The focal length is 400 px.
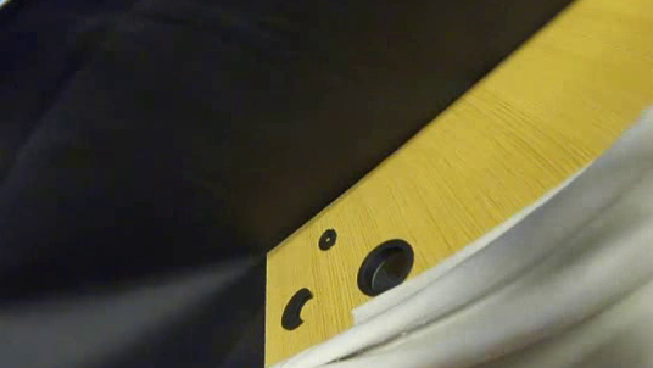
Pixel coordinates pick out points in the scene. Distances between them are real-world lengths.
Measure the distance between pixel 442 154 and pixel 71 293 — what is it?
42.0 centimetres

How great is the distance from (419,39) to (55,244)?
0.390m

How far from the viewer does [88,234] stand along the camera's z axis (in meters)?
0.314

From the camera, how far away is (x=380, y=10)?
0.857 feet

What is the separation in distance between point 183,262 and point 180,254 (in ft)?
0.049

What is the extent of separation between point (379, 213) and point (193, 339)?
0.270 m

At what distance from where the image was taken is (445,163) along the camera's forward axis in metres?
0.337

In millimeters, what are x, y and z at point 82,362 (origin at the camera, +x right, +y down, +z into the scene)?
(-277, 236, 342)

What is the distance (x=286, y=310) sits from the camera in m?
0.340

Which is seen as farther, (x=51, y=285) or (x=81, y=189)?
(x=51, y=285)

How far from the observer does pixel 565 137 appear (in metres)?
0.253

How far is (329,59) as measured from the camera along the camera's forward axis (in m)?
0.280

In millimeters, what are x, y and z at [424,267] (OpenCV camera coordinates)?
(72, 67, 271)

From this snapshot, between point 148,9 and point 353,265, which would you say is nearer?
point 148,9

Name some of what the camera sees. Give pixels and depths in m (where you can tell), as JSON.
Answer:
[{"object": "counter", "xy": [526, 124], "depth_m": 0.293}, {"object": "white trousers", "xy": [624, 295]}]

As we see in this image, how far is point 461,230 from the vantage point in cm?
27.3

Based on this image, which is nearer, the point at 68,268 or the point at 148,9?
the point at 148,9

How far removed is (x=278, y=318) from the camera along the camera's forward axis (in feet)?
1.121
